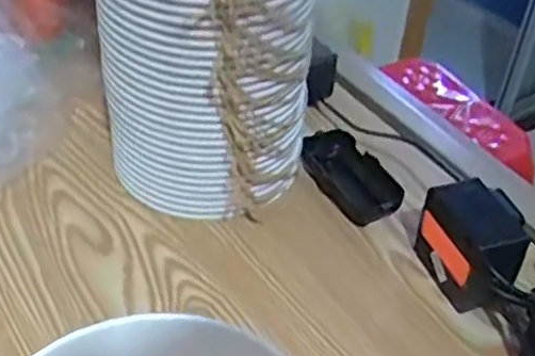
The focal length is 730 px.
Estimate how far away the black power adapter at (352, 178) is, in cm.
65.7
